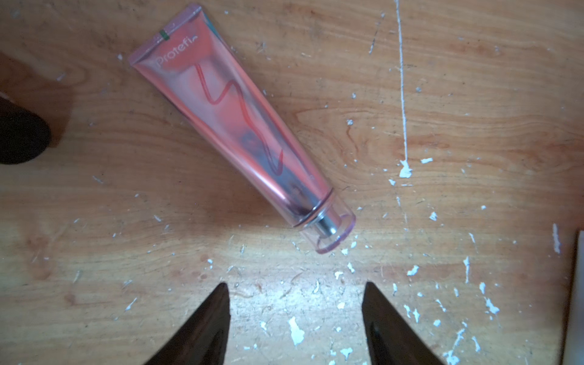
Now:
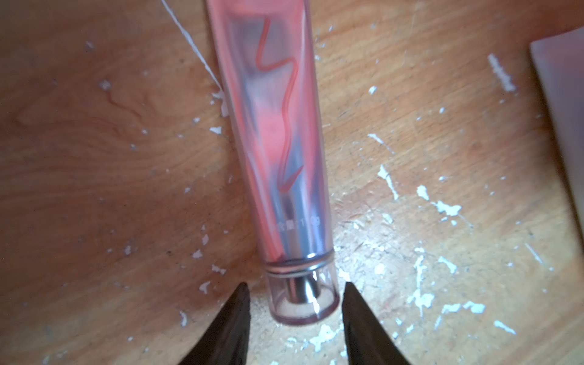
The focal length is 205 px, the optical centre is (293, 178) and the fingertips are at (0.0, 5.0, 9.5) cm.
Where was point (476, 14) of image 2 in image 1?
[556, 195]
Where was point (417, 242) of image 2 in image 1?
[465, 318]
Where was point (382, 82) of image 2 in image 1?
[490, 206]
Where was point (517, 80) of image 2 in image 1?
[563, 248]
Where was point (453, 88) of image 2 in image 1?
[526, 232]
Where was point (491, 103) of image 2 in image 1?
[543, 253]
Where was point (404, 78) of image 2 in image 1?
[503, 210]
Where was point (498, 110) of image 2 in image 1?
[545, 261]
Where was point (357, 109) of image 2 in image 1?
[470, 214]
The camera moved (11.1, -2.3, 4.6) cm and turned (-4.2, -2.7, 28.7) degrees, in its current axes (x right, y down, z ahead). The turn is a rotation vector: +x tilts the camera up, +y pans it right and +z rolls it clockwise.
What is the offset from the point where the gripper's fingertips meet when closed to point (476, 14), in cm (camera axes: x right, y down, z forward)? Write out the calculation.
Match in image 1: (556, 195)
Lens distortion: small
Without the rotation = (556, 195) rotated by (4.2, 2.7, -28.7) degrees = (558, 39)
Parallax in x = 558 - 476 = 82 px
Pixels from centre = 558 - 293 = 265 px
Depth = (focal length * move right - pixels from centre * move ahead) / parallax = (205 * 11.1 - 265 * 4.6) / 82 = (2275.5 - 1219) / 82 = 1056.5 / 82 = 12.9 cm
Right of the camera ~ 11.6 cm
Down from the camera ~ -9.7 cm
From the fingertips = (right, down, depth) - fingertips = (11.6, -9.7, 12.9) - (0.0, 5.0, 9.5) = (11.6, -14.7, 3.4) cm
Between the fingers? no
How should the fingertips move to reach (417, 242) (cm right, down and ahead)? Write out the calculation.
Match in image 1: (465, 318)
Lens distortion: small
Without the rotation = (465, 318) rotated by (4.2, 2.7, -28.7) degrees = (520, 202)
Parallax in x = 520 - 417 = 103 px
Pixels from centre = 520 - 293 = 227 px
Depth = (focal length * move right - pixels from centre * move ahead) / parallax = (205 * 11.1 - 227 * 4.6) / 103 = (2275.5 - 1044.2) / 103 = 1231.3 / 103 = 12.0 cm
Right of the camera ~ 7.3 cm
Down from the camera ~ 3.6 cm
From the fingertips = (right, down, depth) - fingertips = (7.3, 3.6, 12.0) - (0.0, 5.0, 9.5) = (7.3, -1.4, 2.5) cm
Between the fingers? no
